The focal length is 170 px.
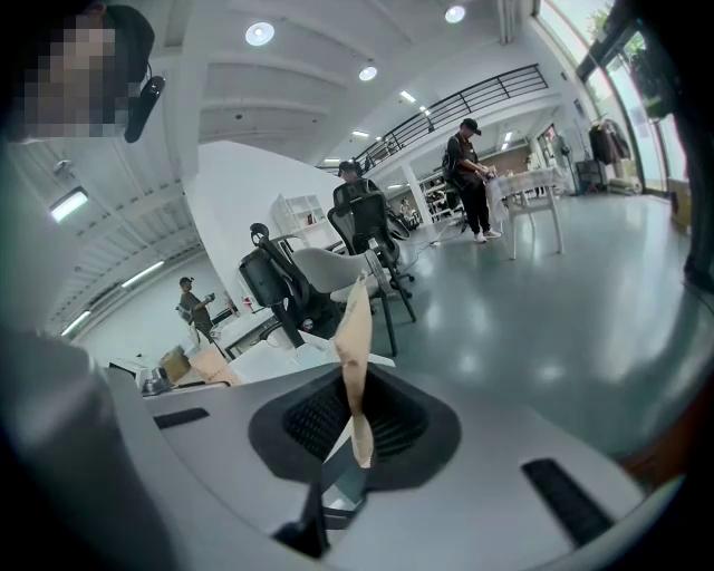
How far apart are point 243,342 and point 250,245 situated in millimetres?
1859

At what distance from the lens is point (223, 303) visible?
3.680 m

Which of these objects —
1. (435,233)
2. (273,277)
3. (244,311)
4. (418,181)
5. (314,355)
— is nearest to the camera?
(314,355)

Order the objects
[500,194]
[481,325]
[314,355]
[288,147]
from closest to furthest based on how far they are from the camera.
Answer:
[314,355], [481,325], [500,194], [288,147]

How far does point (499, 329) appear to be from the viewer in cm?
73.2

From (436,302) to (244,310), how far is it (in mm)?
2081

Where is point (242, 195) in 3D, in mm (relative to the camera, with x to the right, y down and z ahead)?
(-1942, -1454, 2309)

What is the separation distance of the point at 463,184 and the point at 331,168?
235.80 inches

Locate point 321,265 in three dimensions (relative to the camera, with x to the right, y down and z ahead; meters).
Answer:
(-0.174, -0.078, 0.789)

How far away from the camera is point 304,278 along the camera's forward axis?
1244mm

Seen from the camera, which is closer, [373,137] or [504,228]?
[504,228]

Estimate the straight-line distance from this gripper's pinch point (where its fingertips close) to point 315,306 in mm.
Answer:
1751

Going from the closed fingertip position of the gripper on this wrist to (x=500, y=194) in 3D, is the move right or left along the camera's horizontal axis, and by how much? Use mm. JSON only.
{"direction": "right", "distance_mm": 1123}

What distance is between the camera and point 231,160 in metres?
2.160

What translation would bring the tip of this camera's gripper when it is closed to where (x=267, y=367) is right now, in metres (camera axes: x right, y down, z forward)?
(-0.334, 0.267, 0.438)

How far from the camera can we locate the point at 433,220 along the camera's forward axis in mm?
5044

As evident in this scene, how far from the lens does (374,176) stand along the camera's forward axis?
5.219 m

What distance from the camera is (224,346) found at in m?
0.967

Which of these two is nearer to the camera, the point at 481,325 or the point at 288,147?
the point at 481,325

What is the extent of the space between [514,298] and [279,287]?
1.953 metres

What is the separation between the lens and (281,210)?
2648 mm

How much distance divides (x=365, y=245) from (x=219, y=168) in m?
2.927

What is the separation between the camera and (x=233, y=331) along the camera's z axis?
1.146 m

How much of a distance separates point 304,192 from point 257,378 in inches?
138.36

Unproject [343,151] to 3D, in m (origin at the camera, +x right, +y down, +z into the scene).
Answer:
(-0.699, -5.997, 6.518)

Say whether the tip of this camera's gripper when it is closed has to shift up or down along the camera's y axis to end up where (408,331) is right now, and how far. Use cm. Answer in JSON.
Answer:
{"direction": "down", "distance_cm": 28.5}

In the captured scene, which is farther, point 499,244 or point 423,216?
point 423,216
